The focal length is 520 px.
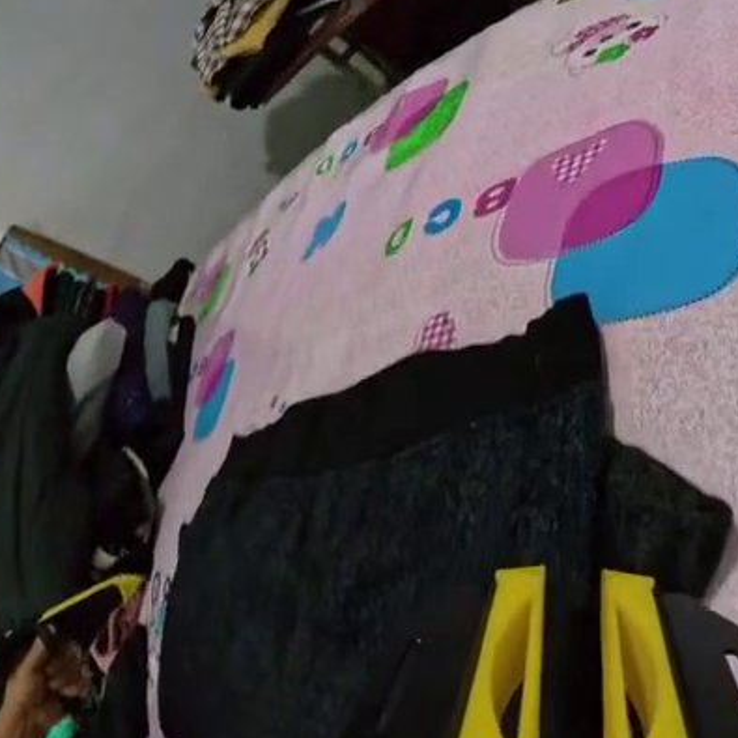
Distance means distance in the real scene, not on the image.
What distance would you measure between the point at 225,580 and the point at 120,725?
52.4cm

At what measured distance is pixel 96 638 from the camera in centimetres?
91.6

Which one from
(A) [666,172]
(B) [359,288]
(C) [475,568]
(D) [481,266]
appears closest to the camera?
(C) [475,568]

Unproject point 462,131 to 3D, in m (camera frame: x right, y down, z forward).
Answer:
(0.093, -0.301, 0.655)

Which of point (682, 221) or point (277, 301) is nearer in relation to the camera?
point (682, 221)

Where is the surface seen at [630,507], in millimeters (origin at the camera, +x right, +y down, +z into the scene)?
(125, 63, 227)

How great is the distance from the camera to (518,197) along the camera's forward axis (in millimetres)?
486

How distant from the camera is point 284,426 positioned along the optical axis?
599 millimetres

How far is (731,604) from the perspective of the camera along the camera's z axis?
182 mm

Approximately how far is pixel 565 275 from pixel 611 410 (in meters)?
0.13

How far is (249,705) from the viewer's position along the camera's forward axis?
422mm

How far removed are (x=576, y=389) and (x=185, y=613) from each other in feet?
1.82

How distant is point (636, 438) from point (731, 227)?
15.7 centimetres

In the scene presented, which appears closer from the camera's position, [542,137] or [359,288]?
[542,137]

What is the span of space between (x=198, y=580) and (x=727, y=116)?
0.70 m

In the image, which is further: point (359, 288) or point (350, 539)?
point (359, 288)

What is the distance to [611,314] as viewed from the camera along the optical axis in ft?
1.08

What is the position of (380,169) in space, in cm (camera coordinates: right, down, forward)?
(0.1, -29.6, 79.9)

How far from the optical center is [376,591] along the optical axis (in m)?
0.35

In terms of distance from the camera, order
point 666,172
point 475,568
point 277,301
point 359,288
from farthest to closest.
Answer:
point 277,301 > point 359,288 > point 666,172 > point 475,568

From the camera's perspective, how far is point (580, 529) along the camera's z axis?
0.24 metres

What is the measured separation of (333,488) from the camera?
17.82 inches

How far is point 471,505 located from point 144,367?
38.81 inches
